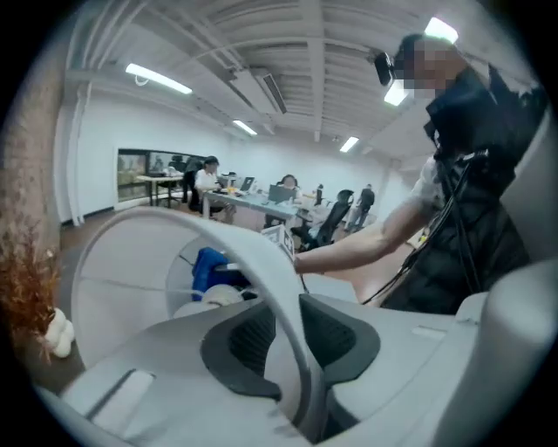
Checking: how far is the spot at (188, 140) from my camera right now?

~3.1 metres.

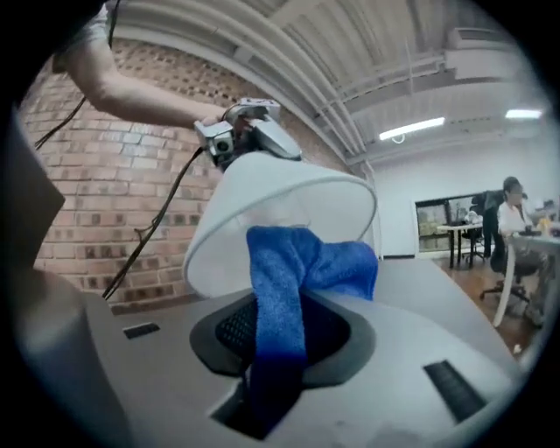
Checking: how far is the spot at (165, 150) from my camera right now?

~0.5 metres.

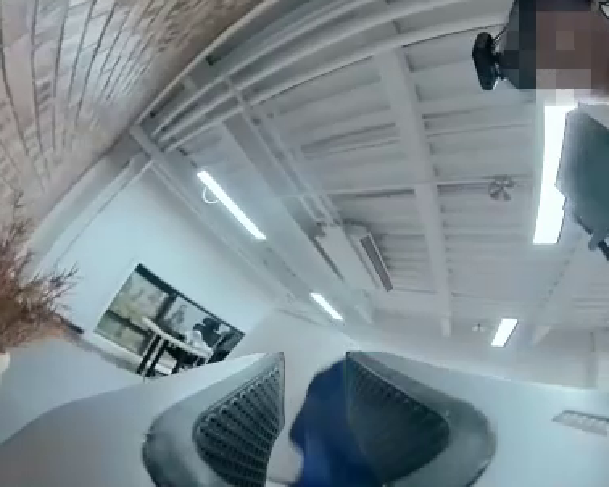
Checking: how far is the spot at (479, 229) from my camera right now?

~2.4 metres.

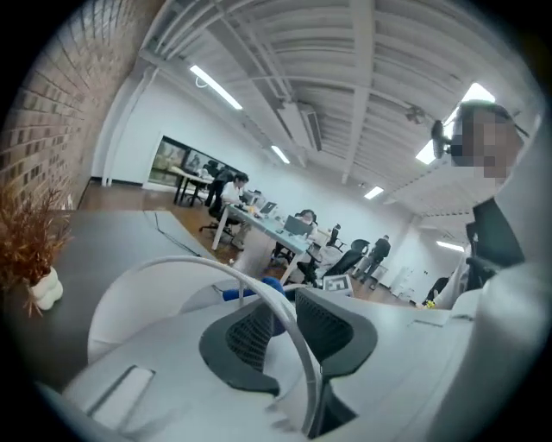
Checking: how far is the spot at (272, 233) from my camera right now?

~1.5 metres.

